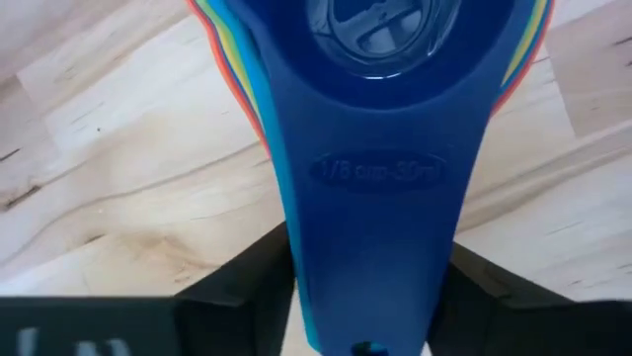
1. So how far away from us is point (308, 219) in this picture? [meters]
0.069 m
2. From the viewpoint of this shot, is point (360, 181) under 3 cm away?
No
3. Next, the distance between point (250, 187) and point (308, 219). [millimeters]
87 mm
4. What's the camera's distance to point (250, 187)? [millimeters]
151 mm
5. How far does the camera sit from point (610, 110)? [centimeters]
12.5 cm
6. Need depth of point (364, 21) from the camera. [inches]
2.1 in
